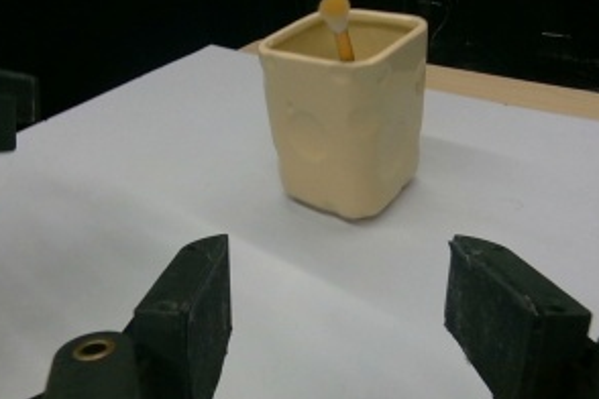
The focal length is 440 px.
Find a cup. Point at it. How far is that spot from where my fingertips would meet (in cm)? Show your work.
Where the fingertips would meet: pixel (337, 265), depth ≈ 11.2 cm
Cup: pixel (343, 104), depth ≈ 23.7 cm
Ahead = object depth - fingertip depth = 23.7 - 11.2 = 12.5 cm
Right of the fingertips ≈ 1.3 cm
Down from the fingertips ≈ -7.8 cm
Distance = sqrt(ahead^2 + right^2 + down^2) = sqrt(12.5^2 + 1.3^2 + (-7.8)^2) = 14.8 cm
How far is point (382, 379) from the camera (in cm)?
21.3
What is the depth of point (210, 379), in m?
0.08
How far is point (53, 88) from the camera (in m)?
1.10
